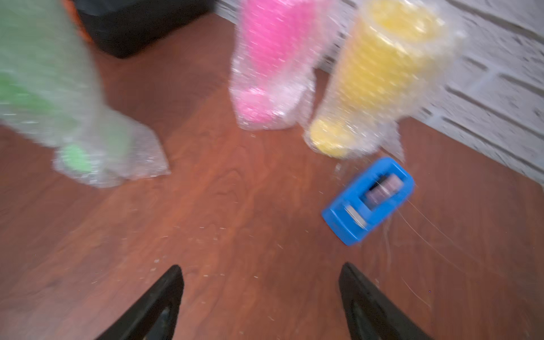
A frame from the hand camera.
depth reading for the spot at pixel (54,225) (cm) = 21
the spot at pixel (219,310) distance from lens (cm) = 20
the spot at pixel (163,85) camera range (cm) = 32
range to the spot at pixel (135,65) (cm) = 33
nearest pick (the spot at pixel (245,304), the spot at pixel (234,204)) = spot at pixel (245,304)
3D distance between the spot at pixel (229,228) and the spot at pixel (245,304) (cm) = 8
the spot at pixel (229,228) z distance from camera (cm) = 23
